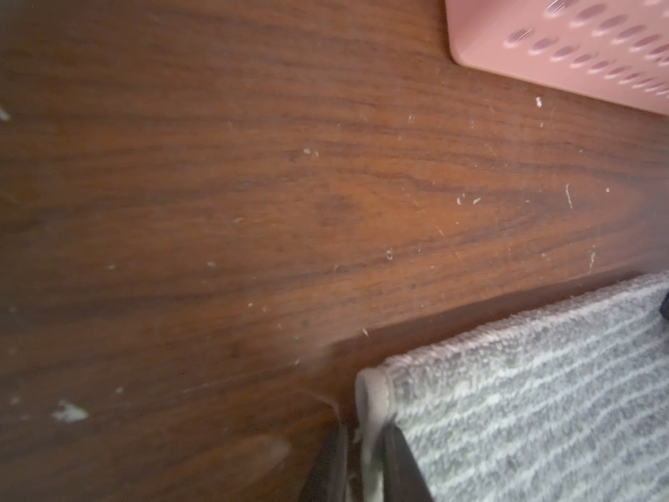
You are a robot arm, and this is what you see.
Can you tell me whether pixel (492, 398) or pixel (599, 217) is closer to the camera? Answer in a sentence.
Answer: The closer one is pixel (492, 398).
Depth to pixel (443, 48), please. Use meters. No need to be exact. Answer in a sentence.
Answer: That's 0.12 m.
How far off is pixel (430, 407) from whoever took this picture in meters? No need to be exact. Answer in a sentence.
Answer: Pixel (430, 407) sits about 0.09 m away.
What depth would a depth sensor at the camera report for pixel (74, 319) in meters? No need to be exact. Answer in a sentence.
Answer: It's about 0.08 m away.
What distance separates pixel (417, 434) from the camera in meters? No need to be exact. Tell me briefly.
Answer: Close to 0.09 m.
